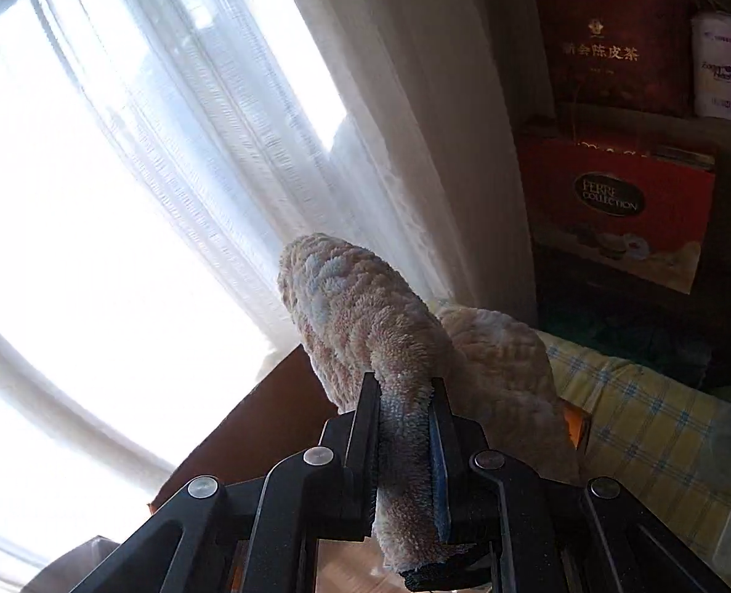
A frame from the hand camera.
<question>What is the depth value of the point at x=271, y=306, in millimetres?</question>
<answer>approximately 517 mm</answer>
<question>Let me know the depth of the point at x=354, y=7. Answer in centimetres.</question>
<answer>approximately 25.2 cm</answer>
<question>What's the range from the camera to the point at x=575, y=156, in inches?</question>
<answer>approximately 18.0 in</answer>
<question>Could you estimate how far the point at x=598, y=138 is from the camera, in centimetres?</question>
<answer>approximately 42.5 cm</answer>
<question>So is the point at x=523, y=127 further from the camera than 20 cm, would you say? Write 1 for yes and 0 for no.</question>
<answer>1</answer>
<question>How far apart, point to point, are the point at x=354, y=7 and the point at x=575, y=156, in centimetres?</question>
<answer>approximately 37.6 cm</answer>
